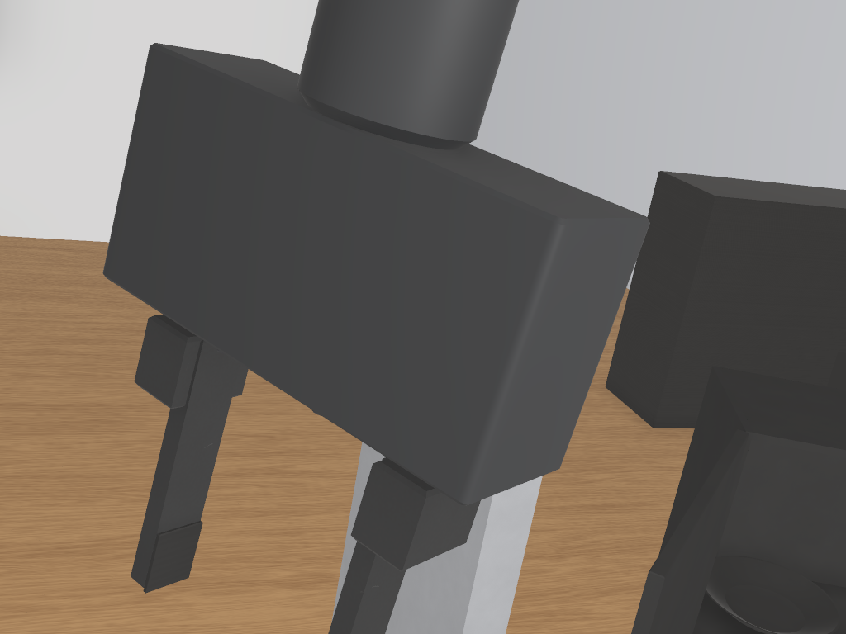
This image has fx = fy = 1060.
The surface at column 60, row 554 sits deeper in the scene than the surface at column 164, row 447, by 1.90 m.
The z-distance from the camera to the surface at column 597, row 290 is 0.23 m.
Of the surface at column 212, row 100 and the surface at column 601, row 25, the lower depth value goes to the surface at column 212, row 100.
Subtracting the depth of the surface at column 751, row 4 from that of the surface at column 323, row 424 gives -1.26 m.
